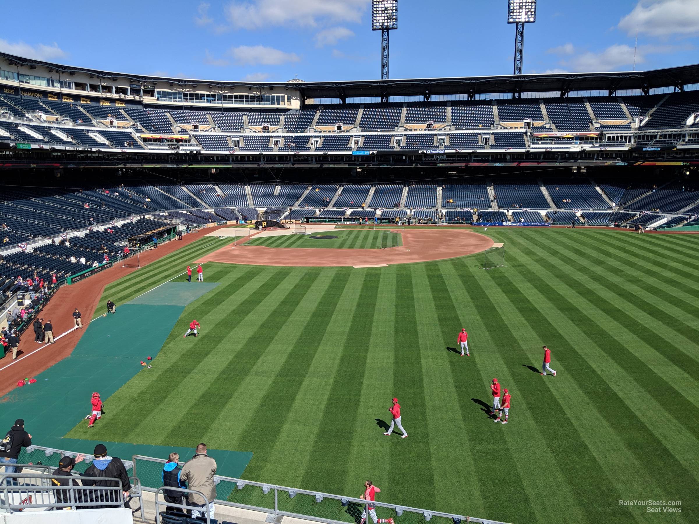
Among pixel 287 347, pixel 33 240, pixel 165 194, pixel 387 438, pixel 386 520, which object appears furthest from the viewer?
pixel 165 194

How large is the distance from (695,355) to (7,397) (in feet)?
95.7

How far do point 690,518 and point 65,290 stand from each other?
37.4 metres

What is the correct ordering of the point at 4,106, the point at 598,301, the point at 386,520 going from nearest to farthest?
1. the point at 386,520
2. the point at 598,301
3. the point at 4,106

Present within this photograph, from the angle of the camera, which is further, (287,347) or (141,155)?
(141,155)

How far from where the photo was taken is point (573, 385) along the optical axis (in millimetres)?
17328

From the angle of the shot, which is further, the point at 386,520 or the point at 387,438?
the point at 387,438

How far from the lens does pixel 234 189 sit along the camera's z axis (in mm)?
78500

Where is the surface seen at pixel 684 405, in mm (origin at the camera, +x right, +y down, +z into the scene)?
(11889, 5110, 15586)

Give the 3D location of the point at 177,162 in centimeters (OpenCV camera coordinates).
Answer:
(-2917, -1700, 7462)

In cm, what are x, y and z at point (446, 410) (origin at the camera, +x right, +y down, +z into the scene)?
(353, 543, 1606)

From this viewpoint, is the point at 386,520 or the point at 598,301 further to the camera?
the point at 598,301

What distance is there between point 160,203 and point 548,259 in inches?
2125

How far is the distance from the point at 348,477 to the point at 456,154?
67480mm

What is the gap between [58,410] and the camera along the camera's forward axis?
16.6 meters

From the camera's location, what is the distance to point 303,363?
19875 millimetres

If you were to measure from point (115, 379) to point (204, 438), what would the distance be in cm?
695

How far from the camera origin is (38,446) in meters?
11.7

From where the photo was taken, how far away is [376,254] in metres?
43.9

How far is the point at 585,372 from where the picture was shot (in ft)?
60.0

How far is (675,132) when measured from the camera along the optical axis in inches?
2452

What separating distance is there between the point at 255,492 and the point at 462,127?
75.3 m

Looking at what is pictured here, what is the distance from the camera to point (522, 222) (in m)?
63.9
